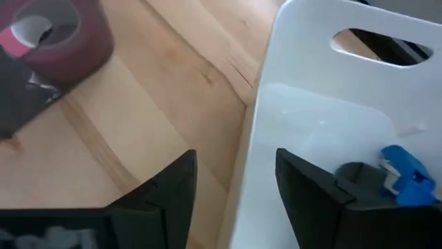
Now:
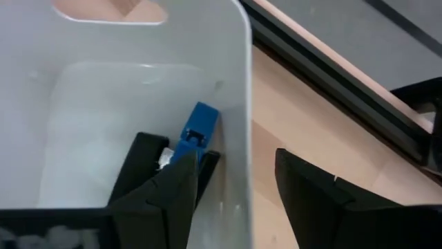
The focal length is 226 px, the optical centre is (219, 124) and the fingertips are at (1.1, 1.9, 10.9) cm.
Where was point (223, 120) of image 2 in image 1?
[426, 167]
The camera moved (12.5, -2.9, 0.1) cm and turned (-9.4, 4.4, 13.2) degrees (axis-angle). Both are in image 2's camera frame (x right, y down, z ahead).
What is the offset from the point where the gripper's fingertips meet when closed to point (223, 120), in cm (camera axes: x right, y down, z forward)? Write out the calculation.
Same point in image 1: (426, 167)
Lens distortion: small
Without the rotation = (426, 167) rotated by (9.4, -4.4, -13.2) degrees = (396, 85)
Parallax in x = 396 - 223 = 173 px
Pixels from centre = 396 - 219 = 177 px
Depth = (focal length * move right - pixels from centre * move ahead) / parallax = (226 * 12.5 - 177 * 0.1) / 173 = (2825 - 17.7) / 173 = 2807.3 / 173 = 16.2 cm
Right of the camera = (x - centre x) * depth / focal length = (223 - 219) * 16.2 / 226 = 0.3 cm
Down from the camera = (y - centre y) * depth / focal length = (120 - 124) * 16.2 / 226 = -0.3 cm
Offset = (right, down, depth) - fingertips = (0.3, -0.3, 16.2) - (1.1, 1.9, 10.9) = (-0.8, -2.2, 5.3) cm
Would the fingertips close on that exact spot? no
